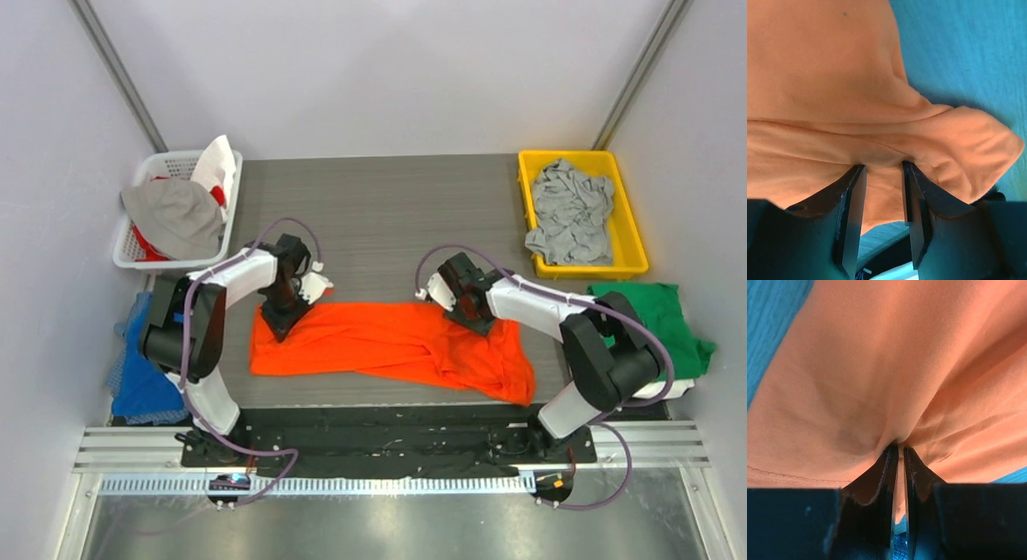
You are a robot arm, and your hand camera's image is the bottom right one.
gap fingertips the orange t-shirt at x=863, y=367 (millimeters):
67
